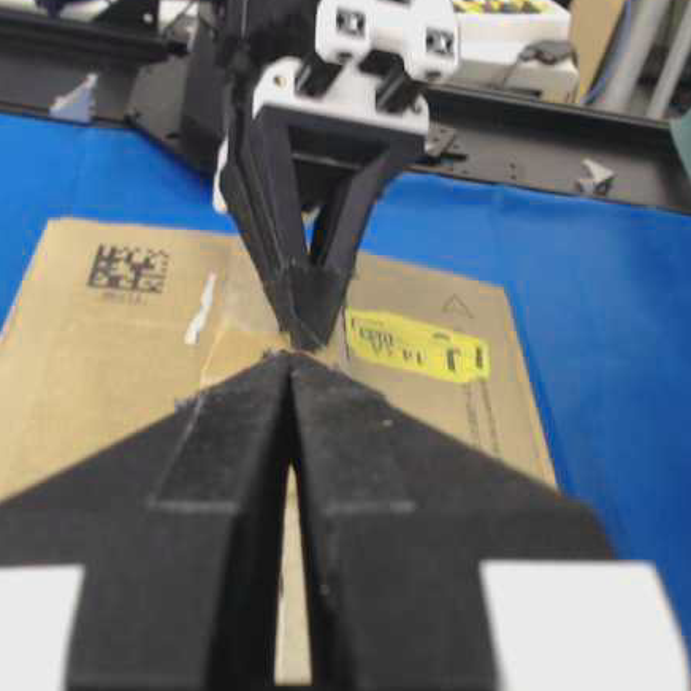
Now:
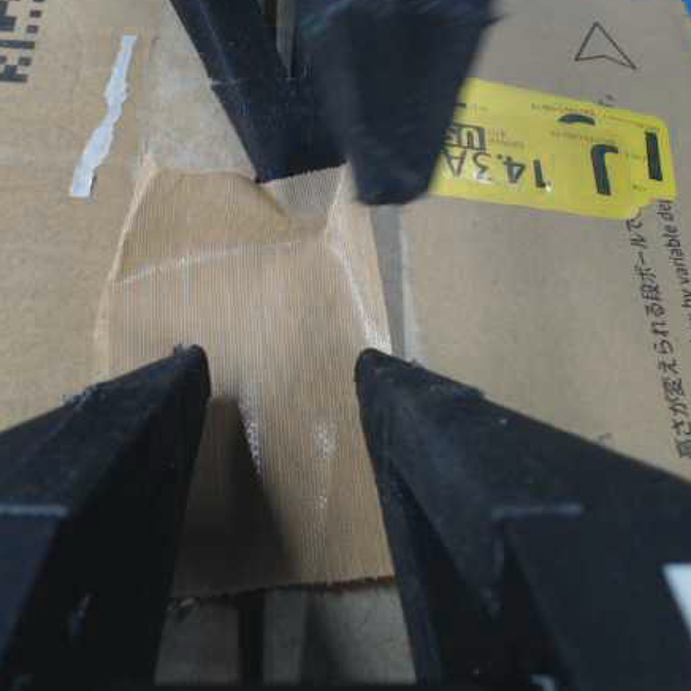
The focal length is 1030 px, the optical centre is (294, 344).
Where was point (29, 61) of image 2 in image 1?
[162, 284]
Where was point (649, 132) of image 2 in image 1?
[477, 346]
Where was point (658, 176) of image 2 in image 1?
[480, 366]
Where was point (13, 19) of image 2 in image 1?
[153, 265]
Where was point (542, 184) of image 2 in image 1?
[420, 363]
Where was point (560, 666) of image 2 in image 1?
on the gripper
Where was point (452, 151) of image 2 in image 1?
[375, 342]
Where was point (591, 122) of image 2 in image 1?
[448, 338]
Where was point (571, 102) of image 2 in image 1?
[438, 328]
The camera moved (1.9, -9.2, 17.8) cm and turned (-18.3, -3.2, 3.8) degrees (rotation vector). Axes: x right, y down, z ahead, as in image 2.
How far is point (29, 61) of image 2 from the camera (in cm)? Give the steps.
Match in image 1: (162, 284)
Lens distortion: small
Without the rotation = (162, 284) rotated by (18.3, 3.2, -3.8) degrees = (198, -55)
Shift in x = 198 - 29 = 169 px
Pixels from centre = 198 - 294 = -96 px
Depth = (focal length × move right - pixels from centre × move ahead) / shift = (1030 × 1.9 - (-96) × 17.8) / 169 = (1957 - (-1708.8)) / 169 = 3665.8 / 169 = 21.7 cm
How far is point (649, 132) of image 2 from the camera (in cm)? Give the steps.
Match in image 1: (477, 346)
Lens distortion: small
Without the rotation = (477, 346) rotated by (18.3, 3.2, -3.8) degrees = (538, -12)
Shift in y = -12 - 132 = -144 px
Pixels from centre = -12 - 344 = -356 px
Depth = (focal length × move down - pixels from centre × move ahead) / shift = (1030 × (-9.2) - (-356) × 17.8) / (-144) = (-9476 - (-6336.8)) / (-144) = -3139.2 / (-144) = 21.8 cm
